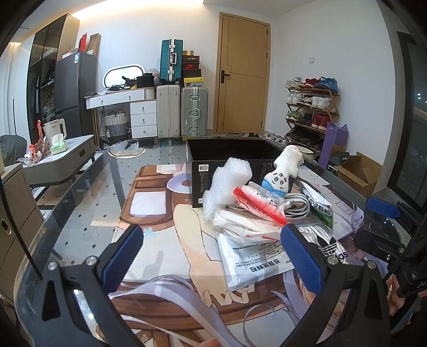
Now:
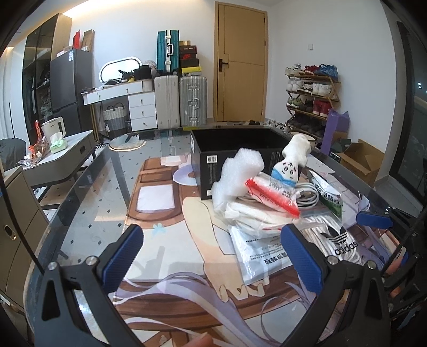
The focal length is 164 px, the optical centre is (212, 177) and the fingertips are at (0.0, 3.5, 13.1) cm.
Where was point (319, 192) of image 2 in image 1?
[310, 203]
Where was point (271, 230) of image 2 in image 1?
[255, 237]
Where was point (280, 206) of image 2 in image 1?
[267, 215]
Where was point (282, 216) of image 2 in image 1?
[269, 225]
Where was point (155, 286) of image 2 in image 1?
[141, 287]
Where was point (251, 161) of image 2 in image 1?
[239, 170]
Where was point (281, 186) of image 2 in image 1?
[269, 195]
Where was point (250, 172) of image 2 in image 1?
[238, 181]
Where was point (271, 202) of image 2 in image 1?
[258, 211]
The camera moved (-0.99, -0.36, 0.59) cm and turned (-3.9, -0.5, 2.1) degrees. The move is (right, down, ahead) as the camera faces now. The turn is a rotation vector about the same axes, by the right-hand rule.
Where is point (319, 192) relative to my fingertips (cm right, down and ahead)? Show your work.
Match in image 1: (310, 203)
Lens distortion: too large to triangulate
Depth by eye ≈ 19.4 cm
Right of the camera ≈ 15.0 cm
Down from the camera ≈ 2.1 cm
Offset = (right, down, depth) − fingertips = (15.0, 2.1, 19.4) − (0.0, 3.5, 13.1) = (15.0, -1.4, 6.3) cm
Would the fingertips close on that exact spot? no
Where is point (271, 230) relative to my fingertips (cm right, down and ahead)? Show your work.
Match in image 1: (255, 237)
Lens distortion: too large to triangulate
Depth by eye ≈ 13.3 cm
Right of the camera ≈ 5.2 cm
Down from the camera ≈ 4.7 cm
Offset = (right, down, depth) − fingertips = (5.2, 4.7, 13.3) − (0.0, 3.5, 13.1) = (5.2, 1.2, 0.2) cm
Would the fingertips close on that exact spot? no
